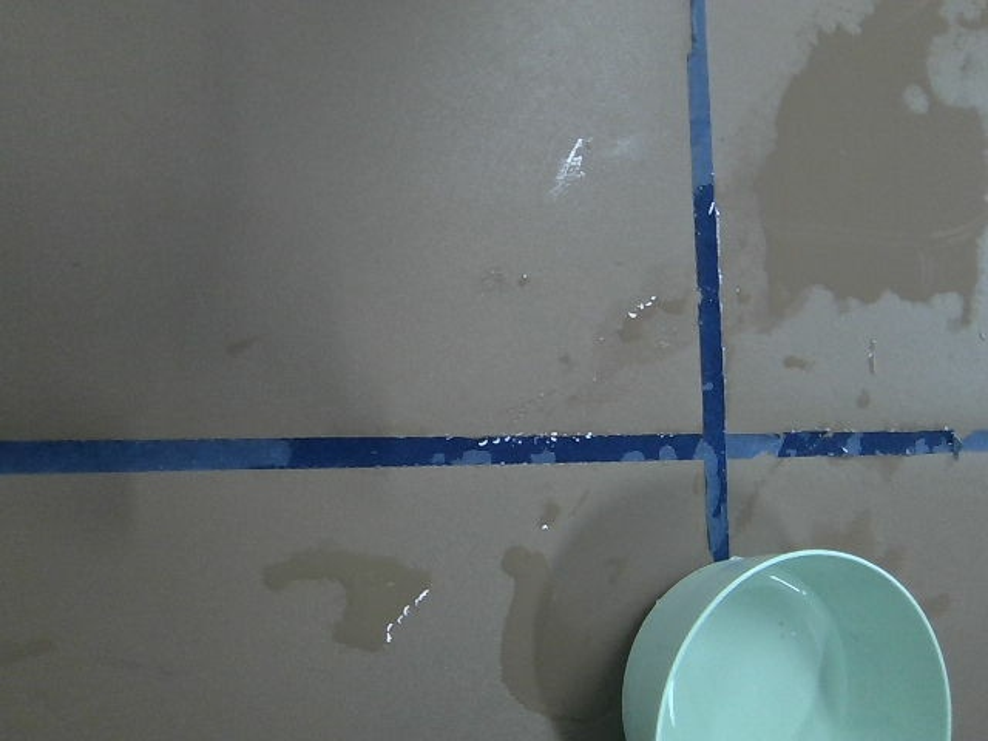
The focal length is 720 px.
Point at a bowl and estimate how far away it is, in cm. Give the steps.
Location: (805, 644)
Edge pixels: (633, 645), (937, 645)
Apparent size = 937 - 633 = 304 px
True size ~ 10.8 cm
Distance from the camera = focal length * true size / apparent size = 720 * 10.8 / 304 = 25.6 cm
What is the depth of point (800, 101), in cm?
30.5
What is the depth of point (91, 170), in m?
0.22
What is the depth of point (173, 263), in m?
0.23
